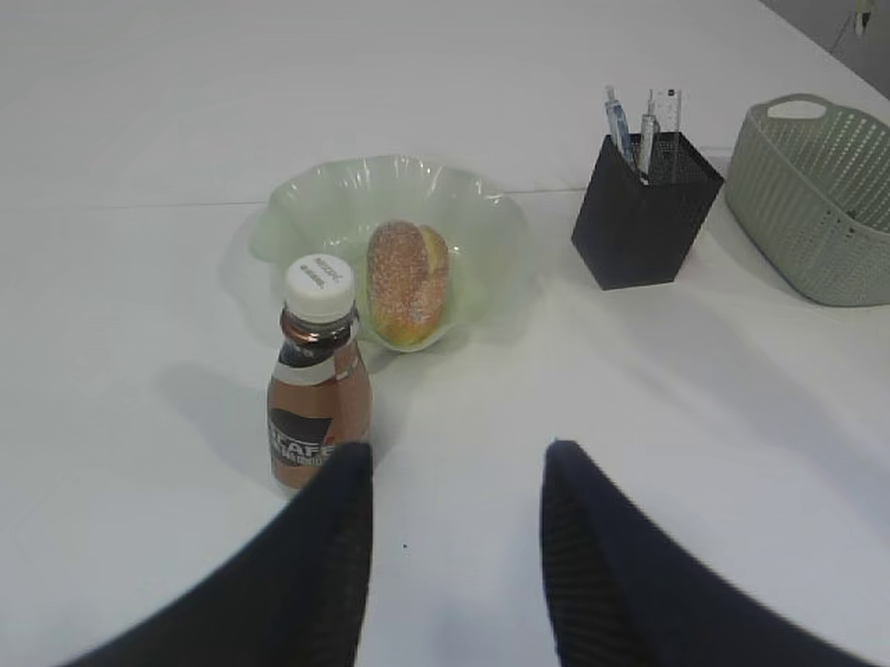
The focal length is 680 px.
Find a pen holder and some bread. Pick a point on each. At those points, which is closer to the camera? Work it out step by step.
Pen holder: pixel (634, 232), depth: about 54.4 cm
Bread: pixel (406, 253), depth: about 48.9 cm
Comparison: 48.9 < 54.4
Closer to the camera: bread
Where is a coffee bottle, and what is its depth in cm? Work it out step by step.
Location: (320, 388)
Edges: (274, 371), (366, 371)
Span in pixels = 366 - 274 = 92 px
Actual span: about 4.7 cm
Depth = focal length * actual span / span in pixels = 680 * 4.7 / 92 = 34.7 cm
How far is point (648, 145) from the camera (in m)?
0.56
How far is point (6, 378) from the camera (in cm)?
45.1
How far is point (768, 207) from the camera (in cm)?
62.4
